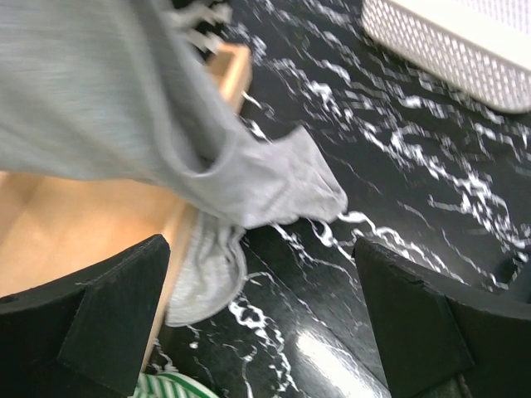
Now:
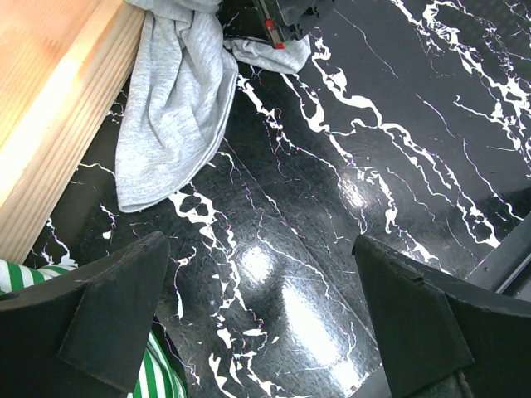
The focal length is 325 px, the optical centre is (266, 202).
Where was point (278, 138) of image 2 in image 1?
[301, 256]
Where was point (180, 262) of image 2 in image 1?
[245, 358]
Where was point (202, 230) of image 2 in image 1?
[257, 333]
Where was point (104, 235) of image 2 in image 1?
[191, 345]
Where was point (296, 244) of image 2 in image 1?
[327, 333]
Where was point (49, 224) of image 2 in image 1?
[156, 343]
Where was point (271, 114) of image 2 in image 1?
[294, 239]
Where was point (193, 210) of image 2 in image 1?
[250, 318]
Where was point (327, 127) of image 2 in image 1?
[335, 241]
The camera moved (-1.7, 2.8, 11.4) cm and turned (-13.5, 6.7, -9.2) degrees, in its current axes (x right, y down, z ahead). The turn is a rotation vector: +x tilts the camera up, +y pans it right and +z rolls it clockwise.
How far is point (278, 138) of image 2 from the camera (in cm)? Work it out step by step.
In image 1: (301, 256)
Lens distortion: small
With the camera's turn undone = (301, 256) rotated by (13.5, -6.7, 9.2) degrees = (260, 181)
Disparity in y = 181 - 138 = 43 px
Pixels from centre = 181 - 202 = -21 px
Depth = (focal length * move down - pixels from centre * move ahead) / disparity = (325 * 2.8 - (-21) * 11.4) / 43 = (910 - (-239.4)) / 43 = 1149.4 / 43 = 26.7 cm
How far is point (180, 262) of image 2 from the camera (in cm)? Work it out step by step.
In image 1: (245, 358)
Lens distortion: small
With the camera's turn undone = (245, 358) rotated by (13.5, -6.7, 9.2) degrees = (192, 266)
Disparity in x = 192 - 180 = 12 px
Pixels from centre = 192 - 266 = -74 px
Depth = (focal length * move right - pixels from centre * move ahead) / disparity = (325 * (-1.7) - (-74) * 11.4) / 12 = (-552.5 - (-843.6)) / 12 = 291.1 / 12 = 24.3 cm
